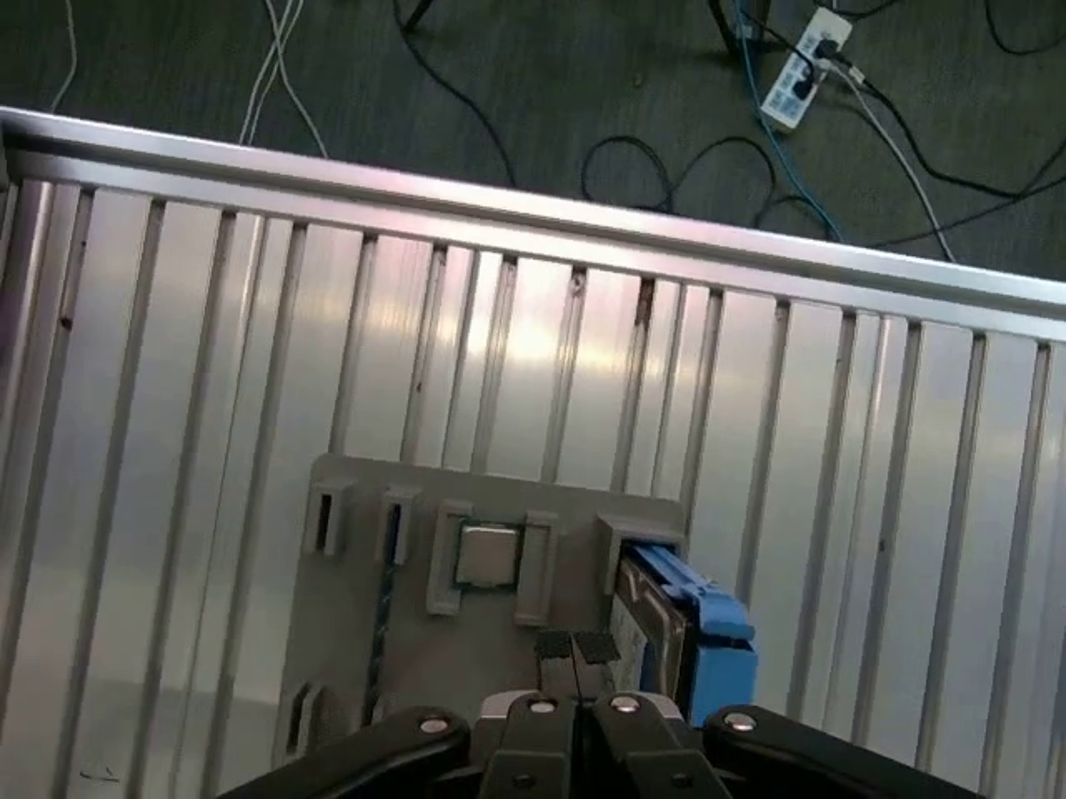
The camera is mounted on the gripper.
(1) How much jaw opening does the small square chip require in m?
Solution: roughly 0.030 meters
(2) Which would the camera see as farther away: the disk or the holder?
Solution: the holder
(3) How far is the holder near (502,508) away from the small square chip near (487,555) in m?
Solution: roughly 0.026 meters
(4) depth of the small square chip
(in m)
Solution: roughly 0.352 meters
